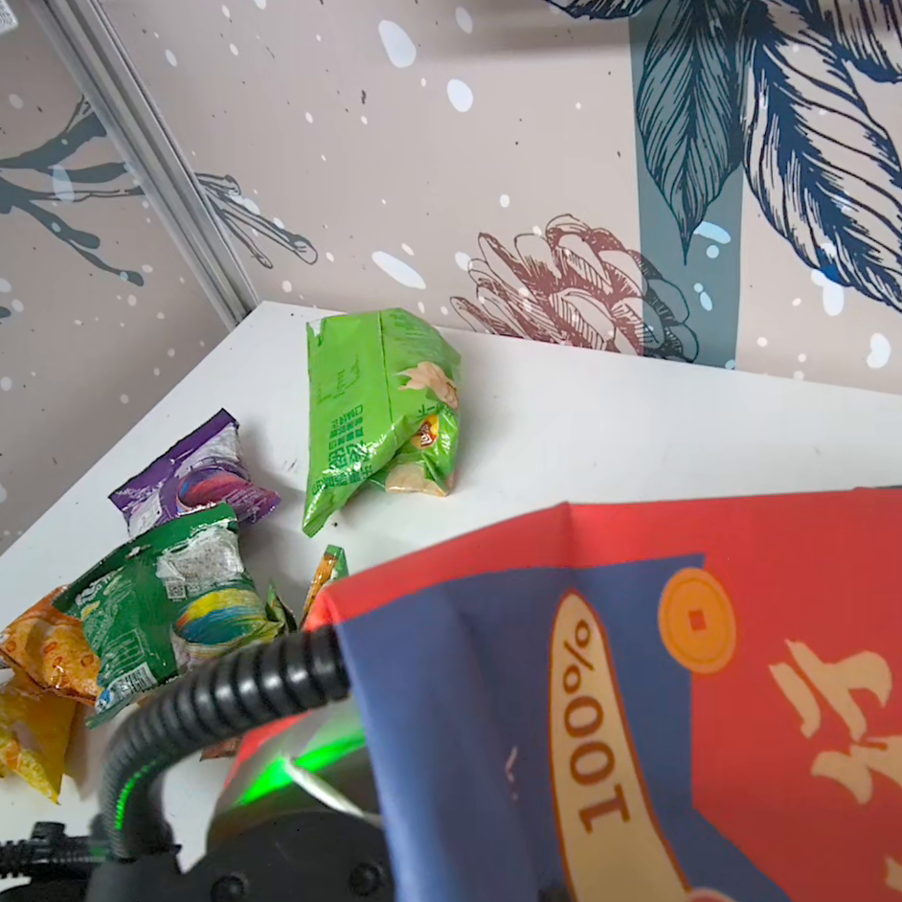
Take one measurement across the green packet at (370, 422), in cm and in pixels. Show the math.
Actual size ≈ 12.7 cm
Opposite edges: (310, 421), (458, 424)
Apparent size = √((458 − 310)² + (424 − 421)²) = 148 px
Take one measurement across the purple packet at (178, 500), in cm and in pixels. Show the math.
Actual size ≈ 11.3 cm
Opposite edges: (130, 529), (242, 463)
Apparent size = √((242 − 130)² + (529 − 463)²) = 130 px
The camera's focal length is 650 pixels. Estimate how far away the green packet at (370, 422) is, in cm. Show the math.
Distance from the camera = focal length × actual size / apparent size = 650 × 12.7 / 148 = 55.8 cm
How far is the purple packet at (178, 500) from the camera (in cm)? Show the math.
Distance from the camera = focal length × actual size / apparent size = 650 × 11.3 / 130 = 56.5 cm
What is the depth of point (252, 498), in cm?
54.1
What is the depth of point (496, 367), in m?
0.641
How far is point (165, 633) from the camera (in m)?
0.423
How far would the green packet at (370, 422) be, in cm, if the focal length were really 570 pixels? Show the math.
Distance from the camera = focal length × actual size / apparent size = 570 × 12.7 / 148 = 48.9 cm
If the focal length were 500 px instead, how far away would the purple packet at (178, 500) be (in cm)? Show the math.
Distance from the camera = focal length × actual size / apparent size = 500 × 11.3 / 130 = 43.5 cm
